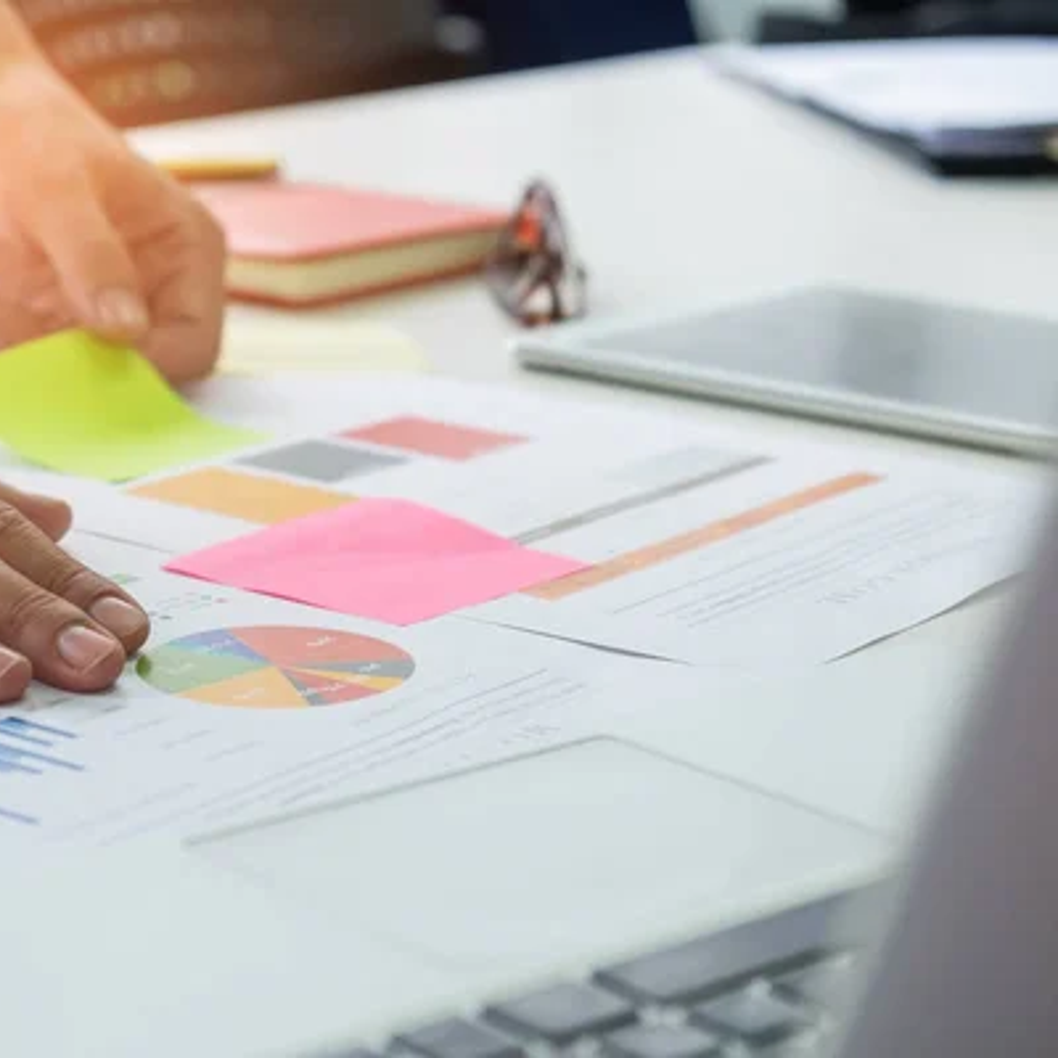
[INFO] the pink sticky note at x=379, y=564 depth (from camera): 85 centimeters
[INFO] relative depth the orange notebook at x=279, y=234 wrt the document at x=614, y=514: 26 centimeters
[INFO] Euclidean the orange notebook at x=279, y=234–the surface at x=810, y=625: 38 centimeters
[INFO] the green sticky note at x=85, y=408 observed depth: 97 centimeters
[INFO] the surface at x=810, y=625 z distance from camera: 81 centimeters
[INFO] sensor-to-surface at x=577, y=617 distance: 81 centimeters
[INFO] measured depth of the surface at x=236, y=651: 79 centimeters
